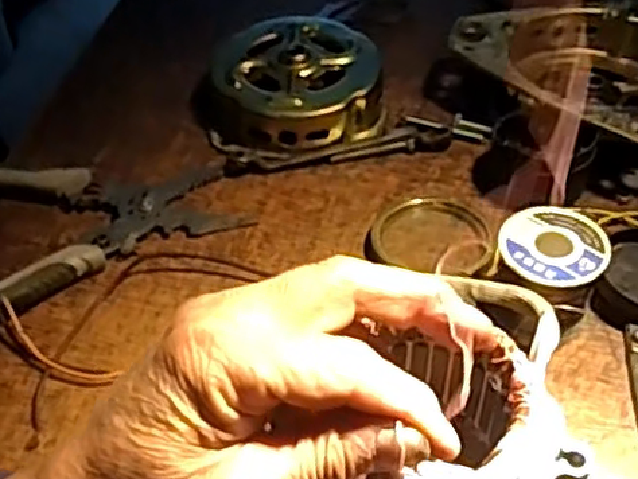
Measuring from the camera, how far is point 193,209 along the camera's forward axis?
50.5 cm

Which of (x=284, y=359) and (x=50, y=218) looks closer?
(x=284, y=359)

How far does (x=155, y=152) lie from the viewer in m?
0.55

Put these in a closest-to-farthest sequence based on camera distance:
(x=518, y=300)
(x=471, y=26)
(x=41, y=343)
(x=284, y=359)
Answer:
(x=284, y=359) < (x=518, y=300) < (x=41, y=343) < (x=471, y=26)

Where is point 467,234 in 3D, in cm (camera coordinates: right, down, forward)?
(8.5, -0.2, 48.6)

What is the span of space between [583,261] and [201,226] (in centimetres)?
21.6

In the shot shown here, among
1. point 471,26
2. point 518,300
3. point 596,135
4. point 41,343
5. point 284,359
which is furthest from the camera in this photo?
point 471,26

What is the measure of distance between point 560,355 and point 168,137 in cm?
28.5

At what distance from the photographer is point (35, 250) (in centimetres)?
49.2

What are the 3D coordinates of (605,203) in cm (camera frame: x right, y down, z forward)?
(16.8, -2.1, 50.3)

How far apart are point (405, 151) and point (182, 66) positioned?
18.0cm

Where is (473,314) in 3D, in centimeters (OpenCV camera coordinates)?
(5.0, 2.4, 27.5)

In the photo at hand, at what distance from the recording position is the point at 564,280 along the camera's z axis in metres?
0.40

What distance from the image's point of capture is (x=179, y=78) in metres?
0.60

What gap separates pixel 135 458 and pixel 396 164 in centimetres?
33.0

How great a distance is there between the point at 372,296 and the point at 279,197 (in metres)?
0.25

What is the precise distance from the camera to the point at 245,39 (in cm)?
57.9

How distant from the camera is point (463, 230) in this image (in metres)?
0.49

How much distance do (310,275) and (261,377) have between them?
46 mm

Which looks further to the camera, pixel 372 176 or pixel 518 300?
pixel 372 176

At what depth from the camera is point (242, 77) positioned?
549 mm

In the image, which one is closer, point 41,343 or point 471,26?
point 41,343

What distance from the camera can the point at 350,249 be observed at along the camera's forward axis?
484mm
